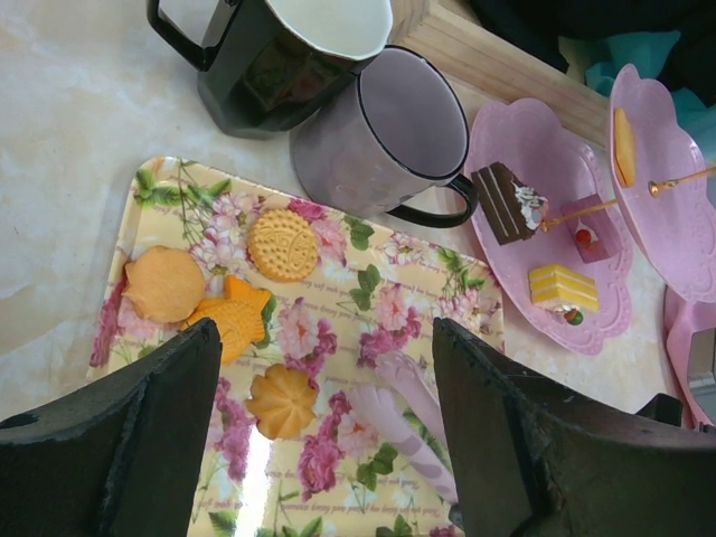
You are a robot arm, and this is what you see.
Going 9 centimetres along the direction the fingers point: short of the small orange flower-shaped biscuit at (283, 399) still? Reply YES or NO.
NO
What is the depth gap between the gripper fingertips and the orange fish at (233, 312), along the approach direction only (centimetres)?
7.3 centimetres
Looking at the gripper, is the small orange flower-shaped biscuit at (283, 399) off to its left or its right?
Left
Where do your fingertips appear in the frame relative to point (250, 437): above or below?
Above
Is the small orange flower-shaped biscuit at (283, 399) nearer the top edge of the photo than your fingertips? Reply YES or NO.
NO
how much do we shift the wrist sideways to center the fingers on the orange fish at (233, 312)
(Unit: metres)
Left: 0.052 metres
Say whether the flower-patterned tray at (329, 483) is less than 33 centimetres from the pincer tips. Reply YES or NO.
YES
